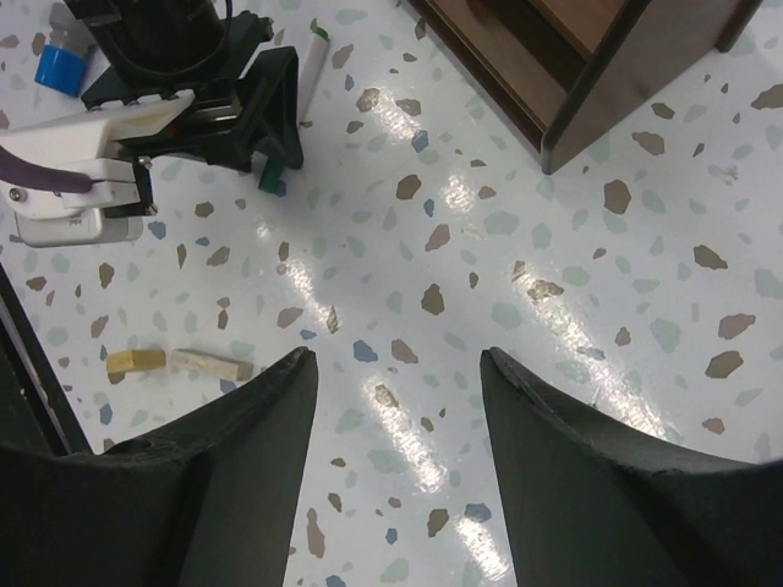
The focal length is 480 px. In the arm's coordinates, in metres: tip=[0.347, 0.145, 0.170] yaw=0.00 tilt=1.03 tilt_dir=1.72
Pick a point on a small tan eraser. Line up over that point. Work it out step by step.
Small tan eraser: at (189, 360)
Spot straight below the gripper: (457, 363)
Offset right in the picture: about -0.180 m
Offset up in the picture: about 0.002 m
Picture right, in the arm's axes = (cos(yaw), sin(yaw)) = (cos(0.00), sin(0.00)) = (1.000, 0.000)
Picture up, in the arm's axes = (-sin(yaw), cos(yaw)) = (0.000, 1.000)
Move = offset right * picture right + offset up * picture up = -0.180 * (1.000, 0.000) + 0.002 * (0.000, 1.000) = (-0.180, 0.002) m
New position = tip + move = (0.347, 0.145) + (-0.180, 0.002) = (0.167, 0.147) m
Length of the move = sqrt((-0.180)^2 + 0.002^2) = 0.180 m
Lined up to begin with (within 0.02 m)? 0.180 >= 0.02, so no
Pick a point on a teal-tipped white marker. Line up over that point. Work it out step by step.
Teal-tipped white marker: at (316, 54)
Spot straight below the gripper: (457, 363)
Offset right in the picture: about -0.098 m
Offset up in the picture: about 0.222 m
Picture right, in the arm's axes = (cos(yaw), sin(yaw)) = (cos(0.00), sin(0.00)) = (1.000, 0.000)
Picture up, in the arm's axes = (-sin(yaw), cos(yaw)) = (0.000, 1.000)
Move = offset right * picture right + offset up * picture up = -0.098 * (1.000, 0.000) + 0.222 * (0.000, 1.000) = (-0.098, 0.222) m
New position = tip + move = (0.347, 0.145) + (-0.098, 0.222) = (0.249, 0.367) m
Length of the move = sqrt((-0.098)^2 + 0.222^2) = 0.243 m
Lined up to begin with (within 0.02 m)? 0.243 >= 0.02, so no
